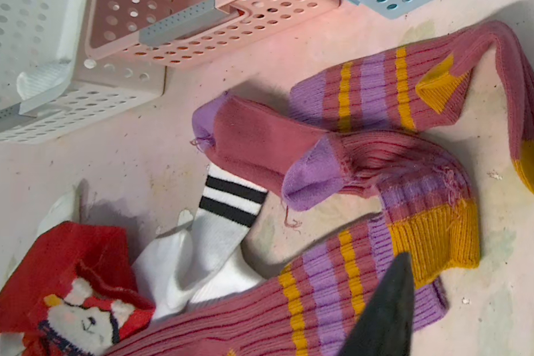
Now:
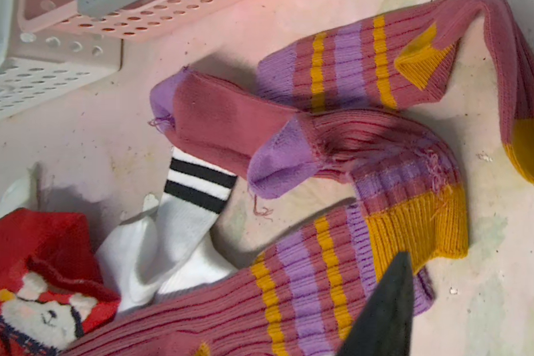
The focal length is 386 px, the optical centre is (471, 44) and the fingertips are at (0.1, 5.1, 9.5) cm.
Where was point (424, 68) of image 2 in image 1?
[441, 93]
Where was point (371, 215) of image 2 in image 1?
[394, 223]
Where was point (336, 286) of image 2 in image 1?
[357, 295]
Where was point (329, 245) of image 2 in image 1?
[352, 257]
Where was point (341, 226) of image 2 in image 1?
[363, 239]
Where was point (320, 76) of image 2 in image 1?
[347, 101]
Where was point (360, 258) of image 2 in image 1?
[380, 269]
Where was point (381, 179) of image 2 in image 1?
[403, 190]
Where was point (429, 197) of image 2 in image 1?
[445, 209]
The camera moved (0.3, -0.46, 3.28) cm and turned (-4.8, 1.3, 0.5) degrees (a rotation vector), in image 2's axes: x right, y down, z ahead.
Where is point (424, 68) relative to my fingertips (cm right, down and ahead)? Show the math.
Match in image 1: (441, 93)
Lens distortion: small
Corrected for the turn = (441, 93) rotated by (4.8, -1.3, -0.5) degrees = (433, 61)
Shift in x = 433 − 424 = 9 px, too small to triangulate
Depth ≈ 25.9 cm
Right of the camera = (x − centre x) × depth ÷ focal length = (424 − 471) × 25.9 ÷ 386 = -3.2 cm
Down from the camera = (y − centre y) × depth ÷ focal length = (68 − 44) × 25.9 ÷ 386 = 1.6 cm
Offset = (right, down, depth) − fingertips = (-3.2, 1.6, 25.9) − (0.1, 5.1, 9.5) = (-3.3, -3.5, 16.4) cm
Between the fingers? no
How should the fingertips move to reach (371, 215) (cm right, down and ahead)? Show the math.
Match in image 1: (394, 223)
Lens distortion: small
Corrected for the turn = (394, 223) rotated by (4.8, -1.3, -0.5) degrees = (389, 186)
Shift in y = 186 − 215 = -29 px
Pixels from centre = 186 − 44 = 142 px
Depth = (focal length × move down − pixels from centre × move ahead) ÷ shift = (386 × (-0.46) − 142 × 3.28) ÷ (-29) = (-177.56 − 465.76) ÷ (-29) = -643.32 ÷ (-29) = 22.2 cm
Right of the camera ≈ -5.7 cm
Down from the camera ≈ 9.2 cm
Offset = (right, down, depth) − fingertips = (-5.7, 9.2, 22.2) − (0.1, 5.1, 9.5) = (-5.8, 4.1, 12.7) cm
Between the fingers? no
